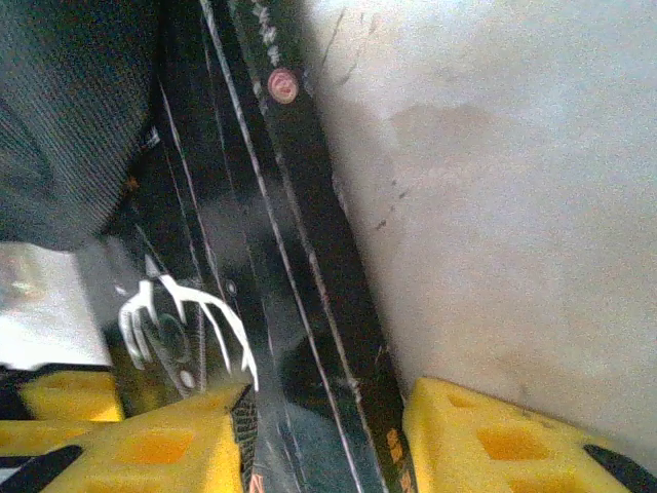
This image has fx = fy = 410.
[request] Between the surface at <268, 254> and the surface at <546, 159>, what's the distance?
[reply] 0.058m.
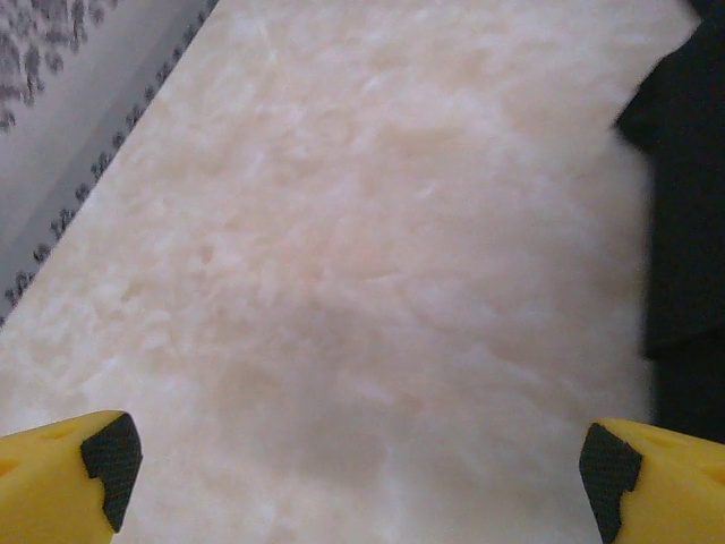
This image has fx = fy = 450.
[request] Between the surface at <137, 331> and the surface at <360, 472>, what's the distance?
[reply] 0.142m.
